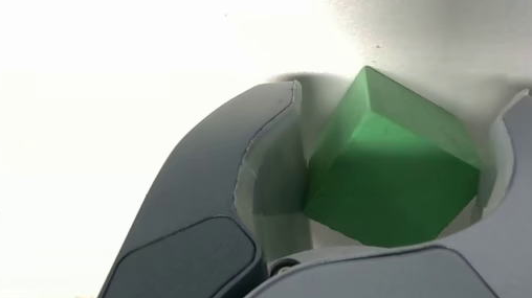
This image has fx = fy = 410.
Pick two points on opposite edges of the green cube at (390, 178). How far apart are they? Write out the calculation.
Real size ≈ 5.2 cm
Endpoints: (355, 240), (433, 104)
Size in the image = √((433 − 355)² + (240 − 104)²) = 157 px
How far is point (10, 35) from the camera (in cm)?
15.9
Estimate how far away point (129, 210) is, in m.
0.190
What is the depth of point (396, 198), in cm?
11.6
